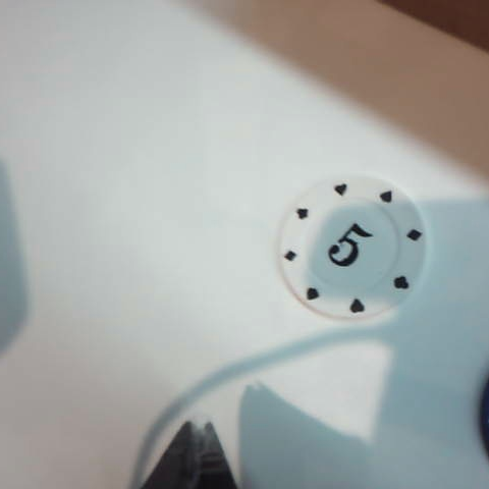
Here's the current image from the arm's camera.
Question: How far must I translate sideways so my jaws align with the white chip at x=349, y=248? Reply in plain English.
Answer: Approximately 37 millimeters to the right.

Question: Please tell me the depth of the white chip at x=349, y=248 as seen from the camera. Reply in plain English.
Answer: I'd say 124 millimeters.

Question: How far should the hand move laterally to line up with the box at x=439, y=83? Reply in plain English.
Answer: 60 millimeters to the right, approximately.

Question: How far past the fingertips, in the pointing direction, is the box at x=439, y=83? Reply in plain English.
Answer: Approximately 66 millimeters.

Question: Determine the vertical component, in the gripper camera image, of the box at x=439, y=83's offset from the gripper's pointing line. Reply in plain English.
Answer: 53 millimeters up in the wrist view.

